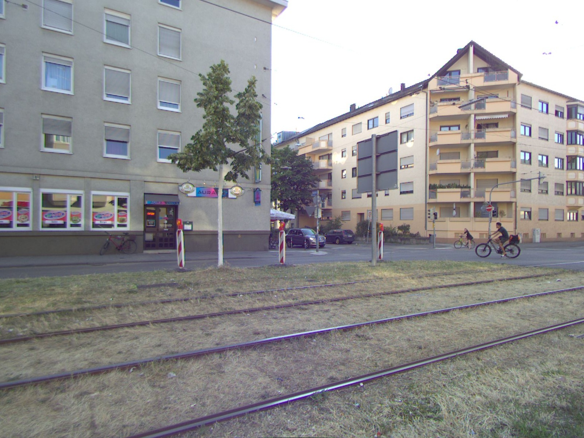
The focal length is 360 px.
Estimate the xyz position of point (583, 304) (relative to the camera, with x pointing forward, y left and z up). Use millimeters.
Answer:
(6346, -5260, -1484)

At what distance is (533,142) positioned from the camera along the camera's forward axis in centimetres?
3744

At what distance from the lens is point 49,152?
16795 millimetres

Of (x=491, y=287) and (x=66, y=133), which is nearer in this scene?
(x=491, y=287)

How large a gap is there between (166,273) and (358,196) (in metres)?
39.5

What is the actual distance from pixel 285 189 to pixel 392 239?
1638 cm

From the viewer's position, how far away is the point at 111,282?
7.86 meters

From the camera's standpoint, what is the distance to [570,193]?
4000 cm

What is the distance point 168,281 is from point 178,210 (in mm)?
12138

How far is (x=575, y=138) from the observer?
40.6 meters

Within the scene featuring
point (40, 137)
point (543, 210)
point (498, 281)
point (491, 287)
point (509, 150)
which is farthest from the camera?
point (543, 210)

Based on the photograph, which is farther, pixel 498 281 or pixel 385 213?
pixel 385 213

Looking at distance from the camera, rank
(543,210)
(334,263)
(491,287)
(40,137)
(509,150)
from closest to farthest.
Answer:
(491,287) → (334,263) → (40,137) → (509,150) → (543,210)

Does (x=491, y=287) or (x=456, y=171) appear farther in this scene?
(x=456, y=171)

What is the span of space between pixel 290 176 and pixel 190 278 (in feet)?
128

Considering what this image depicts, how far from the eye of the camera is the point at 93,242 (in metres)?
17.7

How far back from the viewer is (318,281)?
855cm

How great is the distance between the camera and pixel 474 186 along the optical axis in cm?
3470

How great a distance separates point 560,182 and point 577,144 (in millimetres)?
4767

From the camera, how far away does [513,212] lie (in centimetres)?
3555

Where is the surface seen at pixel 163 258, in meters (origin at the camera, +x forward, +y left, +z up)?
(15.80, 5.59, -1.66)

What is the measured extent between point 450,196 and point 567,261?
2259 cm

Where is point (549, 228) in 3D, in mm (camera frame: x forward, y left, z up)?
(38905, -28287, -999)
